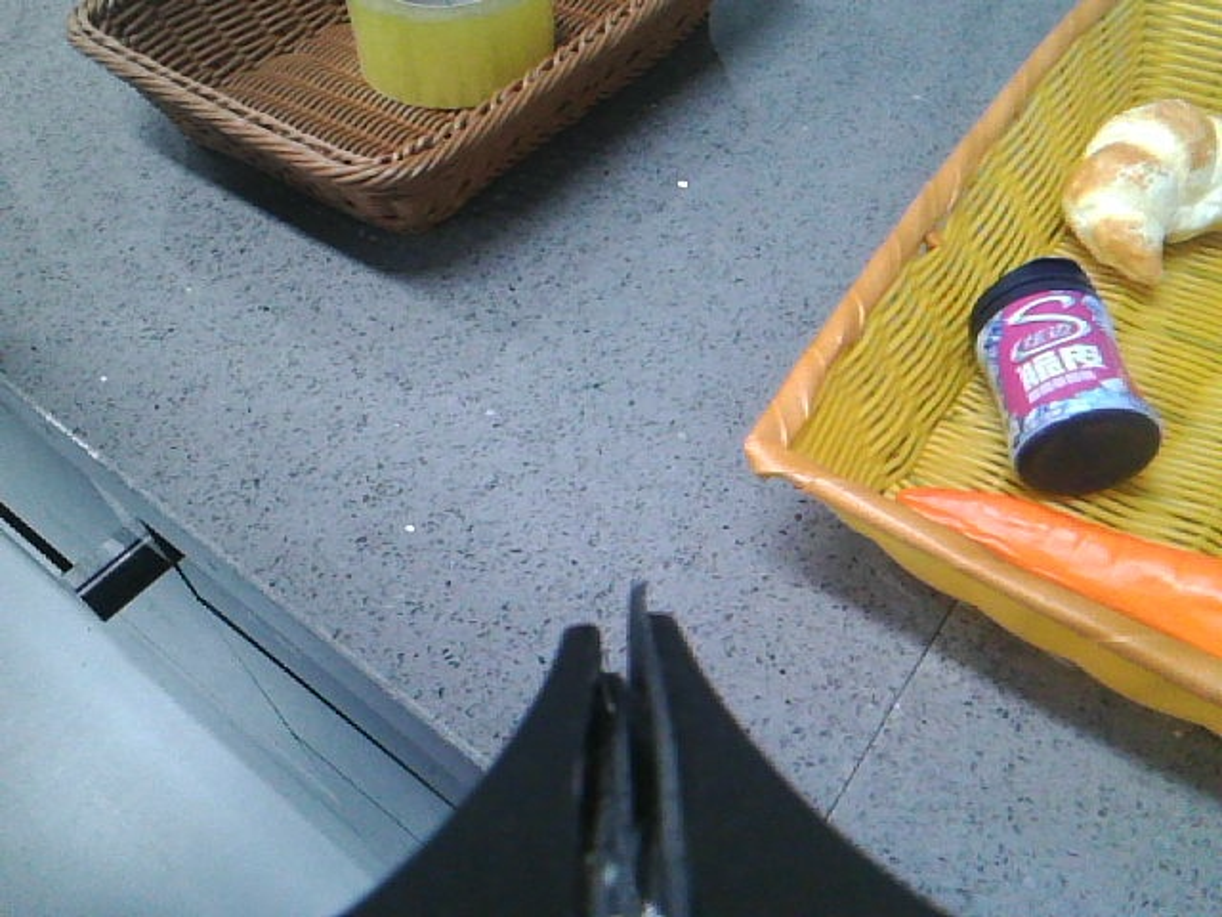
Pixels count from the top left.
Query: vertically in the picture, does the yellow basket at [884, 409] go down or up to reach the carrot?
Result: down
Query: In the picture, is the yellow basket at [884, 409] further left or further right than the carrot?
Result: left
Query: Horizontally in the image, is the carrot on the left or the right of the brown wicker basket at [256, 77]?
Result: right
